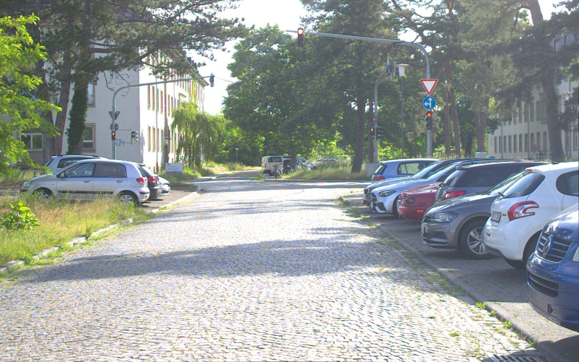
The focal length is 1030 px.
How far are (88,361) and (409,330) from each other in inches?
118

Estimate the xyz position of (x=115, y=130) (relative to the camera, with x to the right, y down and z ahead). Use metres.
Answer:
(-13.25, -3.58, 79.48)

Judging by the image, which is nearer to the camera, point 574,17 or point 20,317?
point 20,317

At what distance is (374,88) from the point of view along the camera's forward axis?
76.1 metres

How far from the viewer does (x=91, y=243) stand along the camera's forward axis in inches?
765

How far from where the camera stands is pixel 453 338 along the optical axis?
358 inches

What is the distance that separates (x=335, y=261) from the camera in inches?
606

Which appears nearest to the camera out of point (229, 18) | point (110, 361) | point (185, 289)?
point (110, 361)

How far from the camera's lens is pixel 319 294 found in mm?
11433

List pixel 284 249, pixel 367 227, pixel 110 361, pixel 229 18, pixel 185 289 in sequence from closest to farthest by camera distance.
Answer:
pixel 110 361 → pixel 185 289 → pixel 284 249 → pixel 367 227 → pixel 229 18

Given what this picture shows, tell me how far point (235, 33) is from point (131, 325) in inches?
1648

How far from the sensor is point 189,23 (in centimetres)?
5420

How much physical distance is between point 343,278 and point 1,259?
488cm

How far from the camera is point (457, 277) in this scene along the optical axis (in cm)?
1382

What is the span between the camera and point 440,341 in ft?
29.1

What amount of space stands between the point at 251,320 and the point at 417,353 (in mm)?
1838

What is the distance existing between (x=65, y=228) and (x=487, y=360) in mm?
13367

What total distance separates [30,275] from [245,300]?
444 cm

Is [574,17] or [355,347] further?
[574,17]

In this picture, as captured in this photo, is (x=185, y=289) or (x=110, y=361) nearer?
(x=110, y=361)

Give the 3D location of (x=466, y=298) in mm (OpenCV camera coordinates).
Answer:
(2083, 1394, 12009)

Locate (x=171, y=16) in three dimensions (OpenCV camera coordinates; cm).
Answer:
(-597, -821, 5299)

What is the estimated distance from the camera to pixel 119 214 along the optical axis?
2430 centimetres
